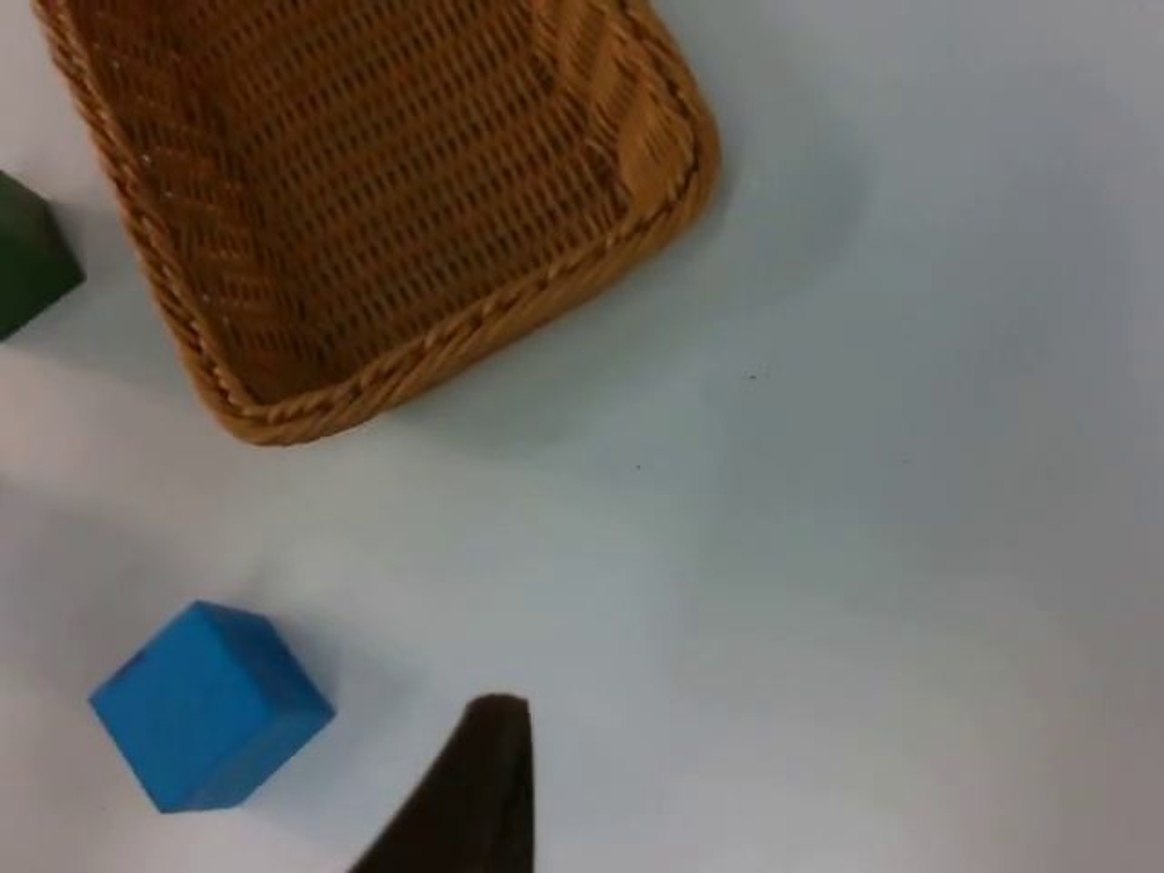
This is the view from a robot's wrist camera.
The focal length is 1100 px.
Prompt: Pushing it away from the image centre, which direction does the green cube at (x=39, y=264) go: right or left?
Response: Left.

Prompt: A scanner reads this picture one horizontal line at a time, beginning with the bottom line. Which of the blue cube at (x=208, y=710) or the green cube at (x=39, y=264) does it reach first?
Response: The blue cube.

